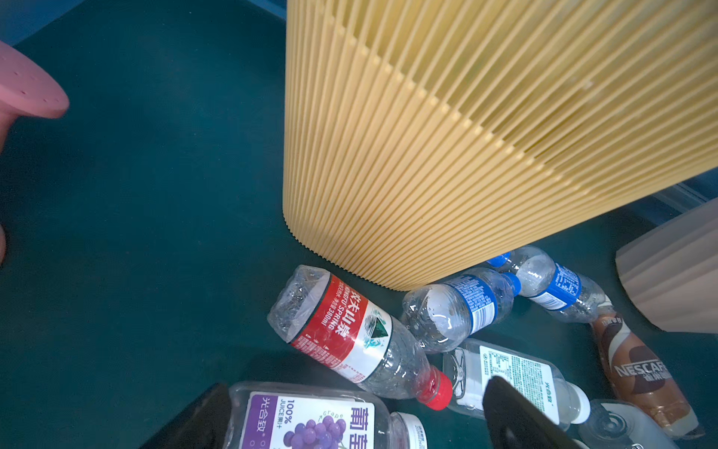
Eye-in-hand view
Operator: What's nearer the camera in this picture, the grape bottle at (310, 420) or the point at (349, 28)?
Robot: Of the grape bottle at (310, 420) and the point at (349, 28), the camera is closer to the point at (349, 28).
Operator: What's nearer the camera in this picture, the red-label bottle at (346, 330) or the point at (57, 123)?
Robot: Of the red-label bottle at (346, 330) and the point at (57, 123), the camera is closer to the red-label bottle at (346, 330).
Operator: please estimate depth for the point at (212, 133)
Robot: From where the picture was taken, the point at (212, 133) is about 11.3 in away.
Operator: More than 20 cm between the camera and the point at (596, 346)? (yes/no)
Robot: yes
